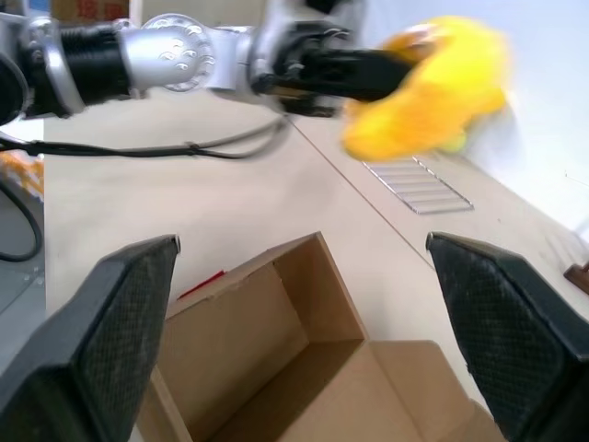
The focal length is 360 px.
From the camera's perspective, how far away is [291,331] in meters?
0.289

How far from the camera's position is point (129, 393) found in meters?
0.069

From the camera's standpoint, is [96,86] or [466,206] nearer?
[96,86]

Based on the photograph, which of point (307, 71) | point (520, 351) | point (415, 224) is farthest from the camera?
point (415, 224)

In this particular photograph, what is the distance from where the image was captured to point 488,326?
0.242ft

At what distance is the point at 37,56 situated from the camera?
9.16 inches

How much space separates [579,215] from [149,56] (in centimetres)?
75.4

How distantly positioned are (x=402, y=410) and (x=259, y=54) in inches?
10.15

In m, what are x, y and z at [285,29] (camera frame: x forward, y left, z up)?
(0.231, 0.001, 0.123)

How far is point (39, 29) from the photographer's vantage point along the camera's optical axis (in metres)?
0.232

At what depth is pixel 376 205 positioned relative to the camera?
53.2 cm

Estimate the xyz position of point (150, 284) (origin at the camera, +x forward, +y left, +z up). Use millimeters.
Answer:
(81, 31, -14)

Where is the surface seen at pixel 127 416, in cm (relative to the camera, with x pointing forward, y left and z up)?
(6.8, 3.1, -3.7)

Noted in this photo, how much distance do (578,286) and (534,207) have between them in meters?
0.238

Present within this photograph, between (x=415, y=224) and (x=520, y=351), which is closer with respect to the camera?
(x=520, y=351)

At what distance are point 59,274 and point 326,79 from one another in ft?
0.865

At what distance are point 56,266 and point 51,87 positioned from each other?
148mm

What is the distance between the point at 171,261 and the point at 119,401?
1.59 inches

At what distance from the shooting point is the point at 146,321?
0.258 feet

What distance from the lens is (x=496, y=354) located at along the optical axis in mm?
71

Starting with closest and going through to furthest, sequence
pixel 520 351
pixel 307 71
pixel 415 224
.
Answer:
pixel 520 351
pixel 307 71
pixel 415 224

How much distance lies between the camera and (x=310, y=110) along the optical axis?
0.270m

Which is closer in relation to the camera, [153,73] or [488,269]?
[488,269]
